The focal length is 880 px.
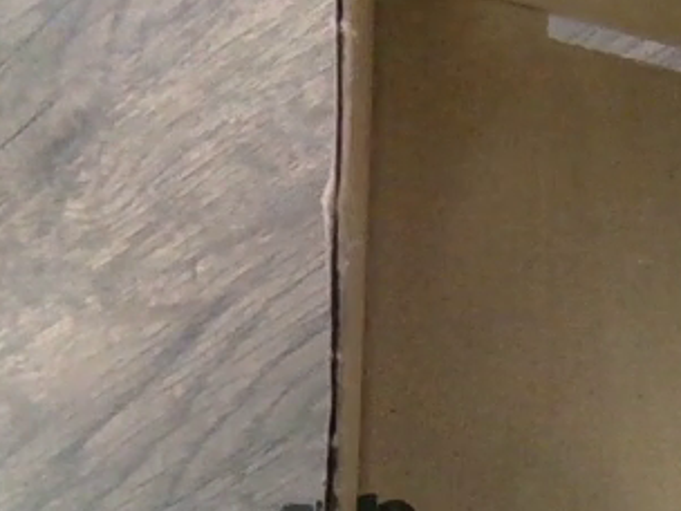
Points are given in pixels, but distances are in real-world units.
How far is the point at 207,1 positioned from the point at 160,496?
0.146 m

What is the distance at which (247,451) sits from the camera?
0.752 feet

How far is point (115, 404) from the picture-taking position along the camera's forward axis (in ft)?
0.853

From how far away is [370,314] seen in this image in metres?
0.117

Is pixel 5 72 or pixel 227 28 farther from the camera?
pixel 5 72

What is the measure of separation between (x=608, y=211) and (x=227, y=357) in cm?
13.2

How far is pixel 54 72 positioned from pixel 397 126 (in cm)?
21.9

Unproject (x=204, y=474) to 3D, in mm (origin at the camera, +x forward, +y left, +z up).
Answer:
(236, 36, -58)

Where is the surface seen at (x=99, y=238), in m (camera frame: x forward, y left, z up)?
(0.276, 0.076, 0.005)

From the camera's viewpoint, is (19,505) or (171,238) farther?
(19,505)

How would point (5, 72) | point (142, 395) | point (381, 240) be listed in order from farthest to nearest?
point (5, 72) → point (142, 395) → point (381, 240)

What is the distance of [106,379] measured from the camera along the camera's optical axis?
26.4 cm

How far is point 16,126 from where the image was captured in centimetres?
31.2

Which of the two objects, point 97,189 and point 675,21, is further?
point 97,189

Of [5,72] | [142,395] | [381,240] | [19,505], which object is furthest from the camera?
[5,72]

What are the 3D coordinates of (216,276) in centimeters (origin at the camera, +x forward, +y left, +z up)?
(24.5, 3.5, -0.6)

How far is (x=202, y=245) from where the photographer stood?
9.85 inches

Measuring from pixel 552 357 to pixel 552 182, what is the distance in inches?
1.00

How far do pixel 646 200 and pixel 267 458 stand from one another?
126 mm

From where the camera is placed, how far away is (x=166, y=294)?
256mm

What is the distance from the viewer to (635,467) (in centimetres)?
13.2

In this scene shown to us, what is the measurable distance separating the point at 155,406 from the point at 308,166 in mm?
82

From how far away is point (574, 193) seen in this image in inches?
5.11
